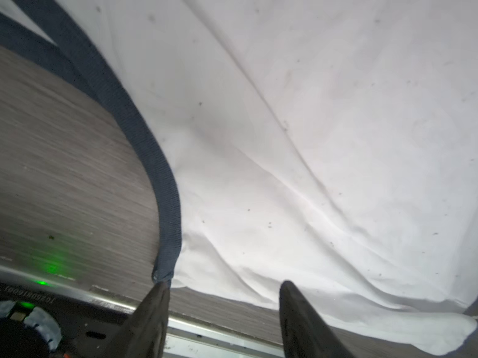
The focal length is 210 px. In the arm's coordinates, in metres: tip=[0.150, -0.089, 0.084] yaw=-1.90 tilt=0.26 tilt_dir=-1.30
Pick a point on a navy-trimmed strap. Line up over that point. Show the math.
Navy-trimmed strap: at (74, 59)
Spot straight below the gripper: (195, 213)
Offset right in the picture ≈ -0.068 m
Offset up in the picture ≈ 0.103 m
Picture right, in the arm's axes = (cos(yaw), sin(yaw)) = (cos(-1.90), sin(-1.90)) = (-0.323, -0.946)
Picture up, in the arm's axes = (-sin(yaw), cos(yaw)) = (0.946, -0.323)
Move = offset right × picture right + offset up × picture up = -0.068 × (-0.323, -0.946) + 0.103 × (0.946, -0.323) = (0.119, 0.031) m
New position = tip + move = (0.150, -0.089) + (0.119, 0.031) = (0.269, -0.058) m
Length of the move = √(0.119² + 0.031²) = 0.123 m
Lined up already (within 0.02 m)? 0.123 ≥ 0.02, so no
